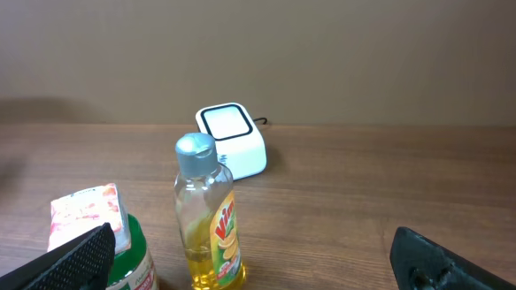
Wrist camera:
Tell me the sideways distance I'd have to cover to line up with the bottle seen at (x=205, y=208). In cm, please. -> Left 3.8 centimetres
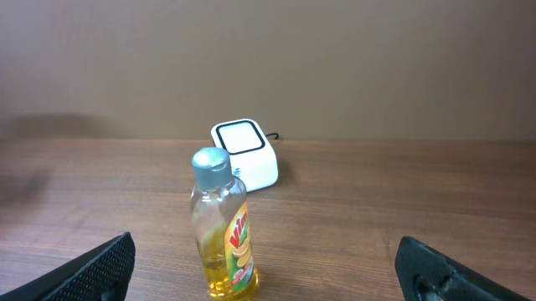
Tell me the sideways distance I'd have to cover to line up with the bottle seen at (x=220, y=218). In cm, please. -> Left 3.8 centimetres
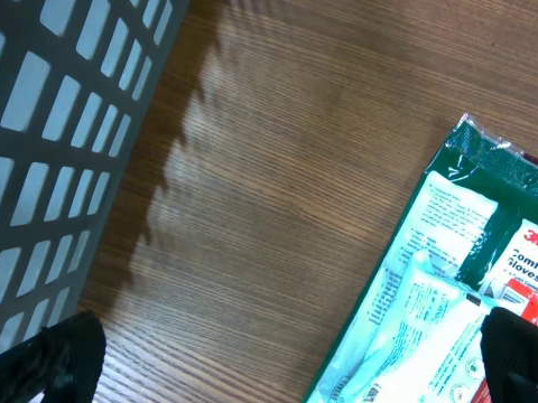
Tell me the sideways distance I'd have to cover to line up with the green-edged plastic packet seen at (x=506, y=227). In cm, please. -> Right 14.9 centimetres
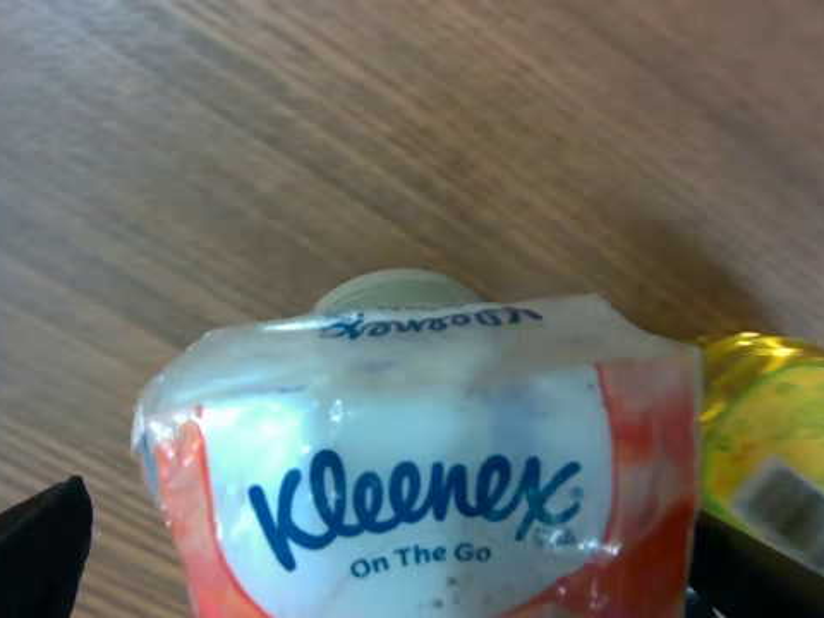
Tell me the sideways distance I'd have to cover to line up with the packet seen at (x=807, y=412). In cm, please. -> Right 10.5 centimetres
